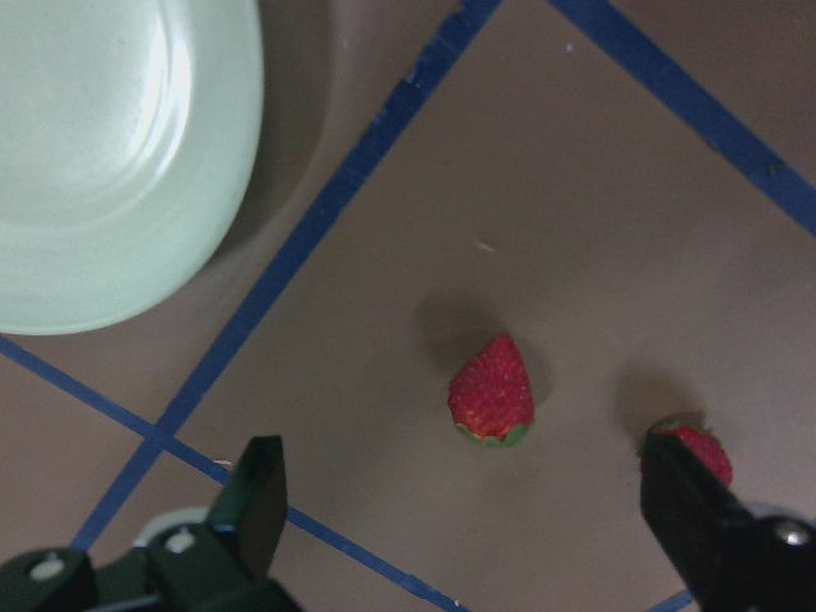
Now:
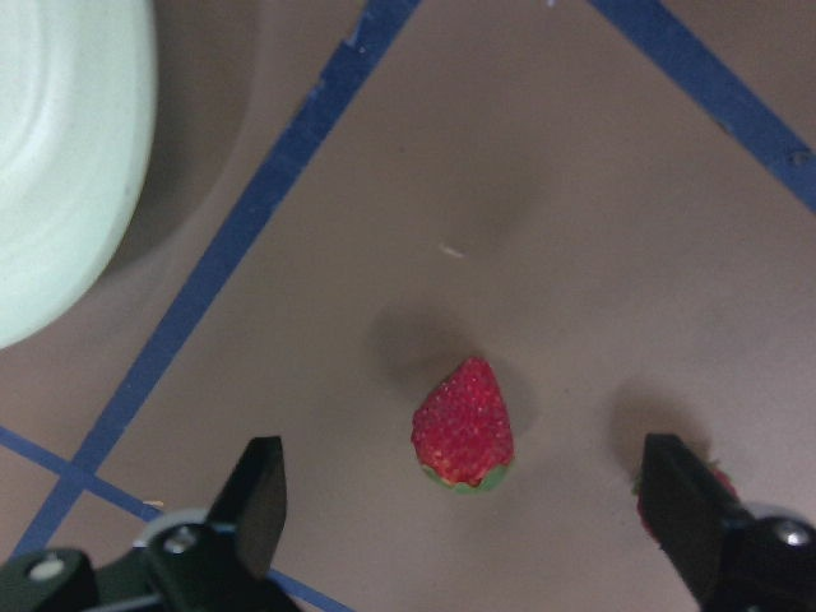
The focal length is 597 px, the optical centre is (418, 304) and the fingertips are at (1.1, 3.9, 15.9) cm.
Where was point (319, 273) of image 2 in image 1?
[374, 264]
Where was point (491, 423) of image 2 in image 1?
[515, 388]
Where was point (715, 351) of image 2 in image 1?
[707, 332]
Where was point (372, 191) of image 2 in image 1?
[421, 197]
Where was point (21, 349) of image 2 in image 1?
[122, 329]
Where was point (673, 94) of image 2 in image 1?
[669, 118]
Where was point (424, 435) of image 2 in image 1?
[459, 398]
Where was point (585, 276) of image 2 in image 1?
[596, 268]
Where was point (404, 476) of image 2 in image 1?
[441, 433]
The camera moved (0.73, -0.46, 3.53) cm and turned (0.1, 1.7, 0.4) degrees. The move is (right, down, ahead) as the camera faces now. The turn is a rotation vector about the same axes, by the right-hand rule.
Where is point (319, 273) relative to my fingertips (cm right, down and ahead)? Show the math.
Same point in image 1: (374, 264)
Lens distortion: small
With the camera's turn undone = (374, 264) rotated by (-0.1, -1.7, -0.4) degrees = (356, 265)
Disparity in x = 356 - 319 = 37 px
Pixels from centre = 356 - 418 = -62 px
Depth = (focal length * move right - pixels from centre * move ahead) / disparity = (597 * 0.73 - (-62) * 3.53) / 37 = (435.81 - (-218.86)) / 37 = 654.67 / 37 = 17.7 cm
Right of the camera = (x - centre x) * depth / focal length = (319 - 418) * 17.7 / 597 = -2.9 cm
Down from the camera = (y - centre y) * depth / focal length = (273 - 304) * 17.7 / 597 = -0.9 cm
From the fingertips = (right, down, depth) - fingertips = (-2.9, -0.9, 17.7) - (1.1, 3.9, 15.9) = (-4.0, -4.8, 1.8) cm
Is that point where the fingertips would close? no
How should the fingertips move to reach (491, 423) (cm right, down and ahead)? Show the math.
Same point in image 1: (515, 388)
Lens distortion: small
With the camera's turn undone = (515, 388) rotated by (-0.1, -1.7, -0.4) degrees = (498, 388)
Disparity in y = 388 - 423 = -35 px
Pixels from centre = 388 - 304 = 84 px
Depth = (focal length * move down - pixels from centre * move ahead) / disparity = (597 * (-0.46) - 84 * 3.53) / (-35) = (-274.62 - 296.52) / (-35) = -571.14 / (-35) = 16.3 cm
Right of the camera = (x - centre x) * depth / focal length = (491 - 418) * 16.3 / 597 = 2.0 cm
Down from the camera = (y - centre y) * depth / focal length = (423 - 304) * 16.3 / 597 = 3.2 cm
From the fingertips = (right, down, depth) - fingertips = (2.0, 3.2, 16.3) - (1.1, 3.9, 15.9) = (0.9, -0.7, 0.4) cm
Is that point where the fingertips would close? maybe
